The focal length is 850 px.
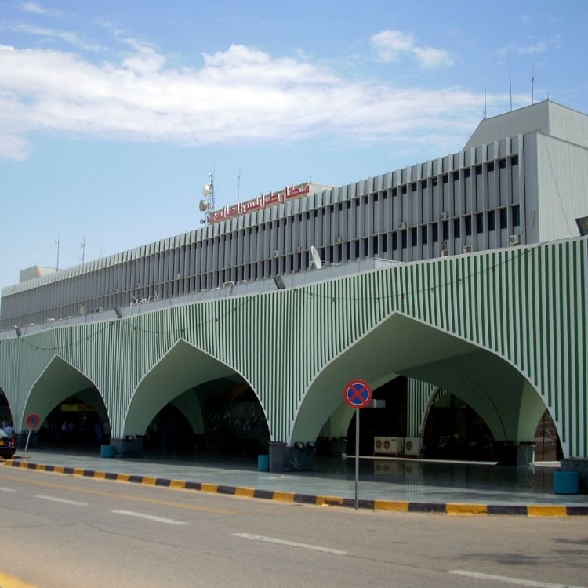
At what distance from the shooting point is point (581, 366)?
15844 millimetres

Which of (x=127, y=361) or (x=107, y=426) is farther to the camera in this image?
(x=107, y=426)

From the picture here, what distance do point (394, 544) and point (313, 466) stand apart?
1527 centimetres

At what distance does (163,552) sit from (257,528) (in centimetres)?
245

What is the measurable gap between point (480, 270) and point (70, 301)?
177 feet

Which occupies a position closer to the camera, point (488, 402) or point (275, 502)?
point (275, 502)

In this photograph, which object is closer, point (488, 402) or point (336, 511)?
point (336, 511)

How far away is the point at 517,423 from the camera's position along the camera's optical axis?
28438 millimetres

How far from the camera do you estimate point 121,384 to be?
2970 cm

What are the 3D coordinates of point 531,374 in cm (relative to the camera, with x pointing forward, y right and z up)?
(1661, 466, -158)

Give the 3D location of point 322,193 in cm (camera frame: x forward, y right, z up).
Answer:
(4662, 158, 556)

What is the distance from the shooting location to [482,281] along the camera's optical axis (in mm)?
17594

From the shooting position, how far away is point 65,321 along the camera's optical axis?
113ft

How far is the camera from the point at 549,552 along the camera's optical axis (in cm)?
909

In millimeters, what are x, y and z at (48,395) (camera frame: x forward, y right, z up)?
(36812, -10702, -4421)

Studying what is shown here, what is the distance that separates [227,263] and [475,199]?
19413mm

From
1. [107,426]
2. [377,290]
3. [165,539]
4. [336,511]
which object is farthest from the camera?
[107,426]

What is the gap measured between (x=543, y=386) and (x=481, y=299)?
2242mm

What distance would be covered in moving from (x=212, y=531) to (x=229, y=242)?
142ft

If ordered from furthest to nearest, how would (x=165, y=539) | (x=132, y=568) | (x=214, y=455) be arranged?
(x=214, y=455), (x=165, y=539), (x=132, y=568)

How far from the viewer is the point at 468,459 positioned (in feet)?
109

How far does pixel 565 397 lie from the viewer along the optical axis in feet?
52.6

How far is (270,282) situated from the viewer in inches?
955
